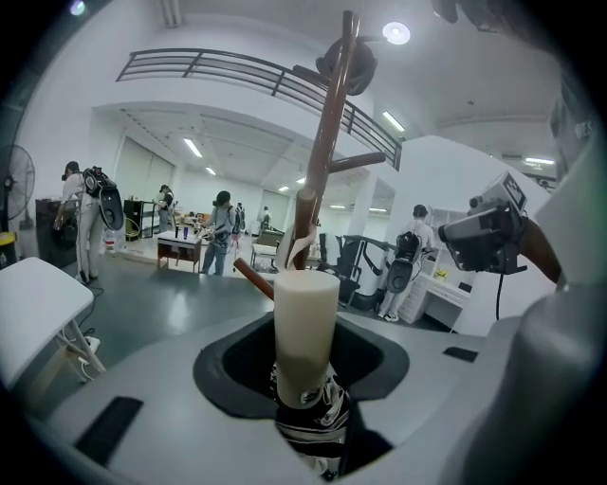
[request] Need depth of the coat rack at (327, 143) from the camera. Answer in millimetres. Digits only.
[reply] 173
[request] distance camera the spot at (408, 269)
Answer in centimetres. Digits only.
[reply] 157.1
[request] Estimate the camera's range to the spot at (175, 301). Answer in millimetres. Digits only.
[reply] 1185
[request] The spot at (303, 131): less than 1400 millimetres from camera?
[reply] no
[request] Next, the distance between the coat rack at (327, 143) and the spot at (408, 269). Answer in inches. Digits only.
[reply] 79.1
